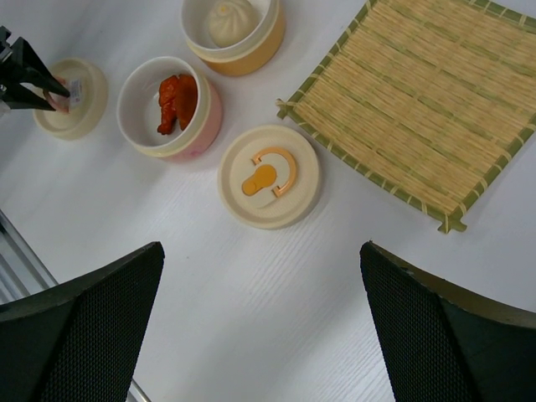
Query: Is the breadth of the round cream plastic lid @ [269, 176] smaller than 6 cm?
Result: no
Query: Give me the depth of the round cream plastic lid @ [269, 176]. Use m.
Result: 0.355 m
